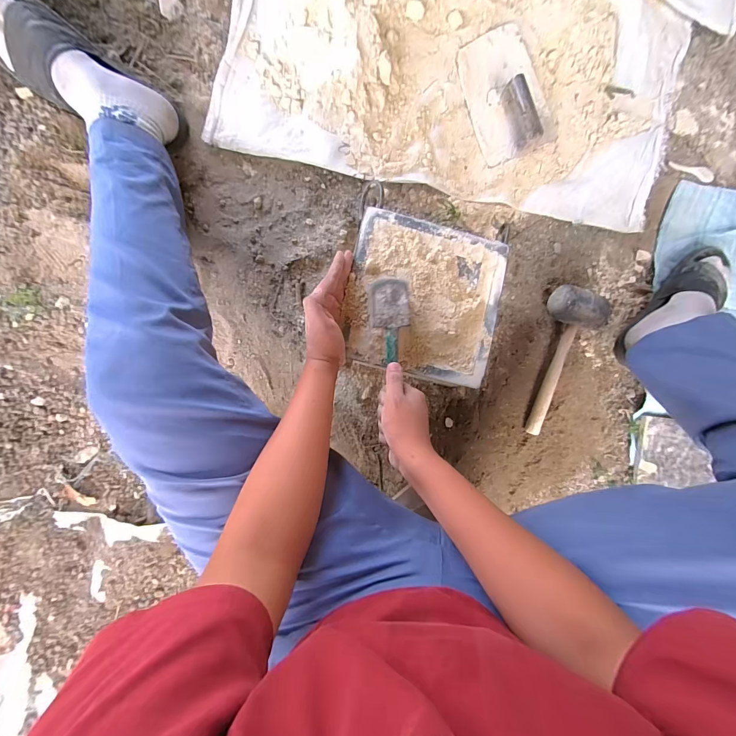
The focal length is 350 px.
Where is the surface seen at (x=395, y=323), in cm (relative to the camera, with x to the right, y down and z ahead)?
(4.0, -6.5, 50.7)

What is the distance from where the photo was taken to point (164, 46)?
0.606 metres

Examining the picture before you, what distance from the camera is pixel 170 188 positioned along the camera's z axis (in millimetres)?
545

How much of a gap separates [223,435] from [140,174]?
396 mm

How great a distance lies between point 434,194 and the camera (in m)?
0.666

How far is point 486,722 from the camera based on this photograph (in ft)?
0.581

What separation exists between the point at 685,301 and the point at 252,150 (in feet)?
2.702

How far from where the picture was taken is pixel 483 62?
65.1 centimetres

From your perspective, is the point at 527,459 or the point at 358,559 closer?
the point at 358,559

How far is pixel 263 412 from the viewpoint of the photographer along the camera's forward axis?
1.477ft

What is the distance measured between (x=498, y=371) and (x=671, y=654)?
1.641ft

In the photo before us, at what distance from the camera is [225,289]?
64.5 cm

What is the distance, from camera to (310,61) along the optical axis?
2.014ft

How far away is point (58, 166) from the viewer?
23.38 inches

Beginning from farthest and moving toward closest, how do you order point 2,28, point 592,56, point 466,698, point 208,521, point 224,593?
point 592,56, point 2,28, point 208,521, point 224,593, point 466,698

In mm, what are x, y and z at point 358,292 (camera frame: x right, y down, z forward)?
(-15, -118, 540)

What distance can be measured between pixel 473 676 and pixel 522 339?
0.593 meters

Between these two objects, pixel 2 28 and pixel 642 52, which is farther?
pixel 642 52

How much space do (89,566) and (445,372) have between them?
696 mm

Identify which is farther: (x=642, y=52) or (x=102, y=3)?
(x=642, y=52)

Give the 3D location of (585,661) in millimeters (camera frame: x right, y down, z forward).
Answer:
(180, 242, 290)

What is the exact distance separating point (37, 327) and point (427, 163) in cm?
76.2

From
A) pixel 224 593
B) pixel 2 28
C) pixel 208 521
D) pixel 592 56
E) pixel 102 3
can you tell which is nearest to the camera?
pixel 224 593
